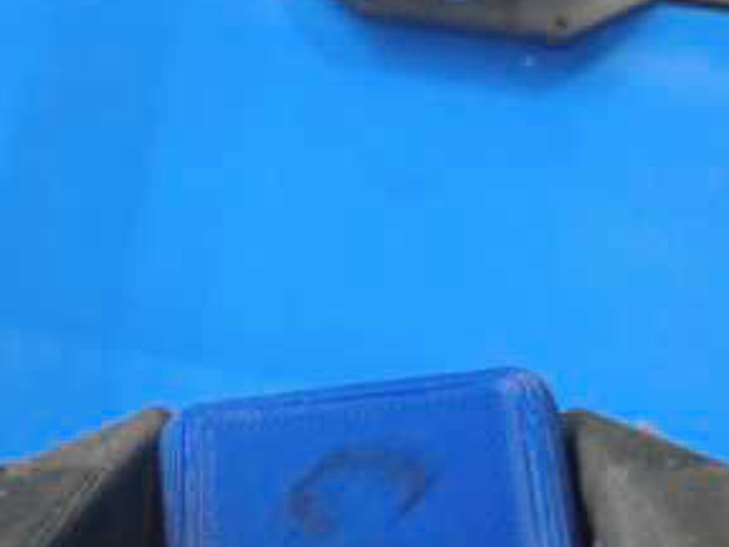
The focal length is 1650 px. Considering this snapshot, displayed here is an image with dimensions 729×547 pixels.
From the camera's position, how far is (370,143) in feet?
2.103

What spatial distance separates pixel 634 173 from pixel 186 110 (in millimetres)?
176

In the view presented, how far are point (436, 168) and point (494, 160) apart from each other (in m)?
0.024

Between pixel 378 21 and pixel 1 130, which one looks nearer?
pixel 1 130

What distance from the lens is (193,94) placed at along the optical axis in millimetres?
645

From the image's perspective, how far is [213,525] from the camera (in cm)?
13.7

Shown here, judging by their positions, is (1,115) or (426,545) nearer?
(426,545)

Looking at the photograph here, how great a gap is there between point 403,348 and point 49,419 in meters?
0.125

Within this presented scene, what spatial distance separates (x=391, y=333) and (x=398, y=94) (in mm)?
125

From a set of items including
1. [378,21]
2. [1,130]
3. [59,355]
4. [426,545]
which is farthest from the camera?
[378,21]

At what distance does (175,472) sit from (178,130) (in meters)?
0.498

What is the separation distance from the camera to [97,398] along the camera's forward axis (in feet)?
1.769

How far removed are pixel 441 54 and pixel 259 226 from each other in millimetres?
128

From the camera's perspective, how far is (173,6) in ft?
2.224

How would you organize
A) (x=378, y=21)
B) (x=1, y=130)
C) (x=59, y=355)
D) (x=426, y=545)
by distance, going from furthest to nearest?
(x=378, y=21) > (x=1, y=130) > (x=59, y=355) > (x=426, y=545)

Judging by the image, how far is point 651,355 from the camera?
585 millimetres

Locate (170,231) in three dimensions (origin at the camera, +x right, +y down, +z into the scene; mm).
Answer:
(-70, -15, 595)

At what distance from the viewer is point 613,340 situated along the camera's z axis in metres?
0.588

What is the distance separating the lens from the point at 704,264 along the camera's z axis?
0.618 metres

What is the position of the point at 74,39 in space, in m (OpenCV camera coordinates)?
(-0.114, -0.092, 0.656)

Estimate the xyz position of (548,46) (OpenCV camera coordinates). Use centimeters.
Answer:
(7.6, -9.4, 69.2)

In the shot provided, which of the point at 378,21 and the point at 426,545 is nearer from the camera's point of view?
the point at 426,545

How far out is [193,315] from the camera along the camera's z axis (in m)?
0.569
